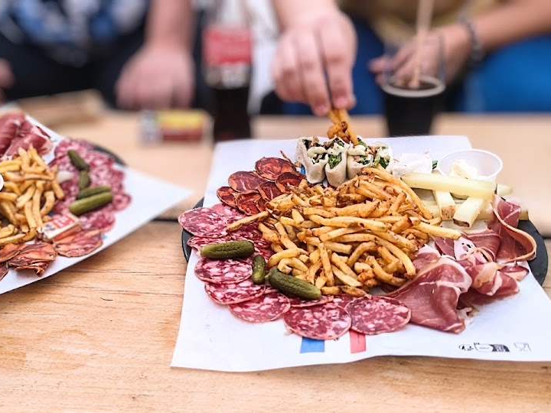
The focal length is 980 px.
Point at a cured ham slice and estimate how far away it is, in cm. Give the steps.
Pixel: (435, 294)
Edge pixels: (426, 326), (448, 257)
Span in pixels = sqrt((448 - 426)**2 + (326 - 257)**2) = 72 px
Physical span ~ 5.8 cm
Distance from the camera = focal length * physical span / span in pixels = 980 * 5.8 / 72 = 78.9 cm
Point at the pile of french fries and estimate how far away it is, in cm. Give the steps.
Pixel: (348, 232)
Edge pixels: (229, 230), (458, 232)
Span in pixels = sqrt((458 - 229)**2 + (232 - 230)**2) = 229 px
Physical span ~ 19.7 cm
Distance from the camera = focal length * physical span / span in pixels = 980 * 19.7 / 229 = 84.3 cm
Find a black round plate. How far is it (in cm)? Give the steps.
Pixel: (526, 226)
Edge pixels: (182, 238), (546, 252)
Span in pixels = sqrt((546 - 182)**2 + (252 - 238)**2) = 364 px
Physical span ~ 31.2 cm
Distance from the camera = focal length * physical span / span in pixels = 980 * 31.2 / 364 = 84.0 cm
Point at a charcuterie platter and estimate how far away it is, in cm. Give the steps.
Pixel: (363, 258)
Edge pixels: (183, 247), (546, 265)
Span in pixels = sqrt((546 - 183)**2 + (265 - 247)**2) = 363 px
Physical span ~ 30.9 cm
Distance from the camera = focal length * physical span / span in pixels = 980 * 30.9 / 363 = 83.4 cm
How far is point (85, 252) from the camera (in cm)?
92.8
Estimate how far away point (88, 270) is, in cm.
93.9
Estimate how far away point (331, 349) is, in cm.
76.9
